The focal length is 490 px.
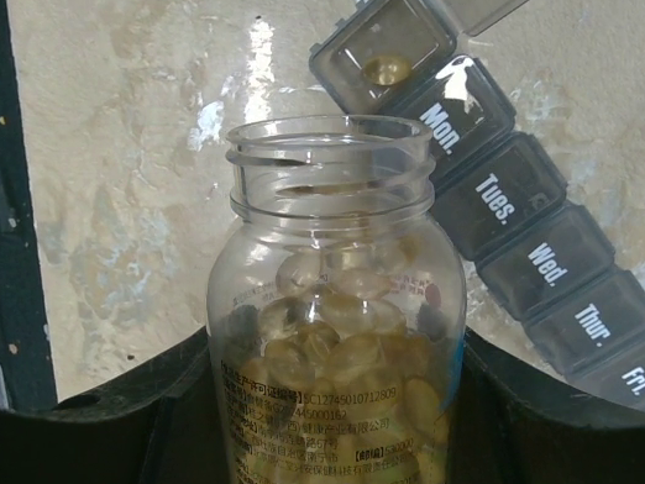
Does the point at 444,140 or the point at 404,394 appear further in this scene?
the point at 444,140

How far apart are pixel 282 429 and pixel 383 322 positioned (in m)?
0.027

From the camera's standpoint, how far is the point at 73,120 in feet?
0.605

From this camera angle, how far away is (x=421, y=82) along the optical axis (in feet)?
0.466

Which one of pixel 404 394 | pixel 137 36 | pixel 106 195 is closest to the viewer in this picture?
pixel 404 394

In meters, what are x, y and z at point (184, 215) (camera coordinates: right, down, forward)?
(-0.053, -0.010, 0.192)

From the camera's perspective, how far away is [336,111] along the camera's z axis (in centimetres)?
17.0

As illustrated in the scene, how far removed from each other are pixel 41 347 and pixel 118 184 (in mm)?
104

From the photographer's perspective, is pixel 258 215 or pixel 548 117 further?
pixel 548 117

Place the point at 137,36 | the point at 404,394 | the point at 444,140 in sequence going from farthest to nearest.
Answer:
the point at 137,36 > the point at 444,140 > the point at 404,394

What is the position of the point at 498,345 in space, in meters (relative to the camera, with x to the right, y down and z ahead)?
(0.071, 0.042, 0.193)

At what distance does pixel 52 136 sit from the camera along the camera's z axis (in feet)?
0.616

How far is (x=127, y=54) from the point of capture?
0.568ft

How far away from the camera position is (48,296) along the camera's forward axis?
21.4 cm

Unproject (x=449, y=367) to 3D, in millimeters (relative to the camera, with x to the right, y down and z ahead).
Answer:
(25, 25, 95)

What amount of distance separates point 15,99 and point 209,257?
95mm

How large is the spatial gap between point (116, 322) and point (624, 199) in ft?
0.683

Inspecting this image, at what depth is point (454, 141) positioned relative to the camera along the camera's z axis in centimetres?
14.6

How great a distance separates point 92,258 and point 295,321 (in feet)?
0.486

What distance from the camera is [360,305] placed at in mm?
87

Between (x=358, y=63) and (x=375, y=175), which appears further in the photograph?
(x=358, y=63)

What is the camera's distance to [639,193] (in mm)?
165

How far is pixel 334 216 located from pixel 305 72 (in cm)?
9.6
